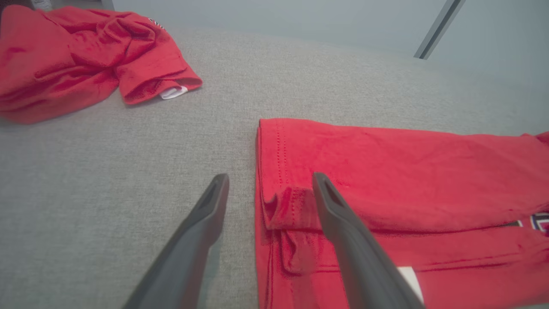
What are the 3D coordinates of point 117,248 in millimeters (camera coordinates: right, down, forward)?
(-85, 54, 113)

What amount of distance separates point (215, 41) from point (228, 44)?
20mm

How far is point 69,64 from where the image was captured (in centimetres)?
15.8

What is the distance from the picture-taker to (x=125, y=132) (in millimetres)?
161

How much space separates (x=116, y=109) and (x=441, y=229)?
260mm

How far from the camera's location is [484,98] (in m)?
0.30

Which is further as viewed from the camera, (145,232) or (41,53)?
(41,53)

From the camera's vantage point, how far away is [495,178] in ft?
0.55

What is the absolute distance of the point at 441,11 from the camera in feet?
2.06

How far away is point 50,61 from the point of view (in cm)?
14.6

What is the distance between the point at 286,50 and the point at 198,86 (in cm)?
15.4

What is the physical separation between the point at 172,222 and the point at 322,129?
0.12 metres

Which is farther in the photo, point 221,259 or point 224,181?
point 221,259

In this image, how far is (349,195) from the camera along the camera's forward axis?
135mm

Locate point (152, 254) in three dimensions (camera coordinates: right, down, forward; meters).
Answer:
(-0.066, 0.058, 0.114)

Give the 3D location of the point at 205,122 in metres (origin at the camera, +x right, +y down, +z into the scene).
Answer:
(-0.057, -0.022, 0.177)

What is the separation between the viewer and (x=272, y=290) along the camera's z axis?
0.11m

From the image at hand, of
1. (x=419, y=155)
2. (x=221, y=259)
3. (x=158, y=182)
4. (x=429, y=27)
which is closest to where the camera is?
(x=221, y=259)

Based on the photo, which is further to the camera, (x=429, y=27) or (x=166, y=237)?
(x=429, y=27)

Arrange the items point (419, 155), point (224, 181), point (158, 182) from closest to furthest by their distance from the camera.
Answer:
point (224, 181)
point (158, 182)
point (419, 155)

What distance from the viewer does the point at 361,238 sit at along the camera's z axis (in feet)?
0.22

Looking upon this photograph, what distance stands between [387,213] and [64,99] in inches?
9.62

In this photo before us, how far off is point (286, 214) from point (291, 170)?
33 mm
